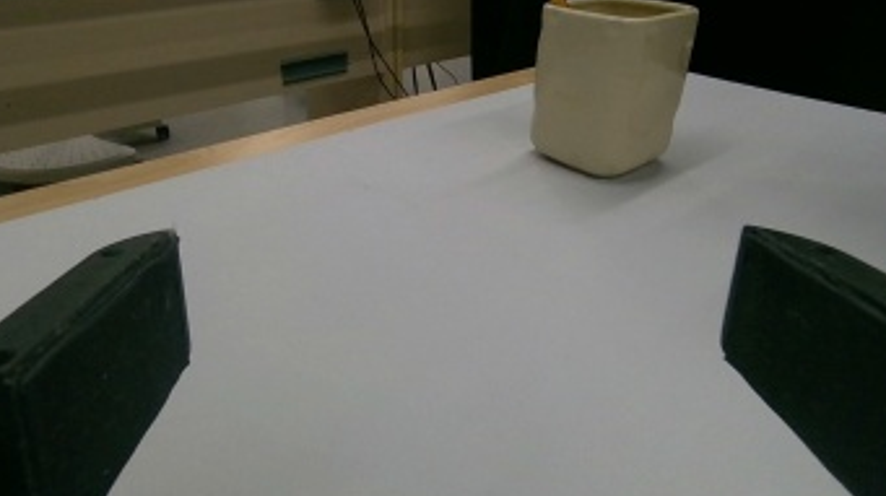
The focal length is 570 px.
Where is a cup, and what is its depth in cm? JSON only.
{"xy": [614, 48], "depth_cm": 34.2}
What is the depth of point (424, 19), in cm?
167.7
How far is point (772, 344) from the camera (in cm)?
8.3
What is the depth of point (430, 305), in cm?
27.0
